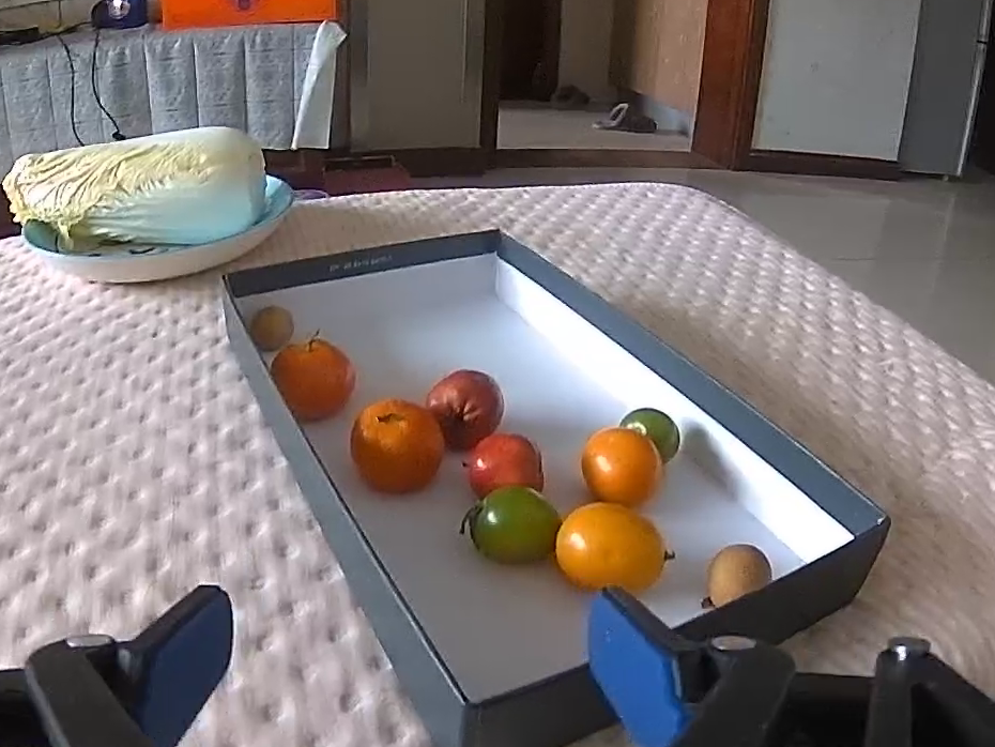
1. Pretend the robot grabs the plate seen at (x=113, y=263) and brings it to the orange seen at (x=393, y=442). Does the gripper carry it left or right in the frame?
Right
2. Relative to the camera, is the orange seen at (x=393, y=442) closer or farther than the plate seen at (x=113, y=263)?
Closer
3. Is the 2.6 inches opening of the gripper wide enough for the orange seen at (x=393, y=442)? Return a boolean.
True
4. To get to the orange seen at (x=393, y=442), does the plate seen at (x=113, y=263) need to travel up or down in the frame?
Down
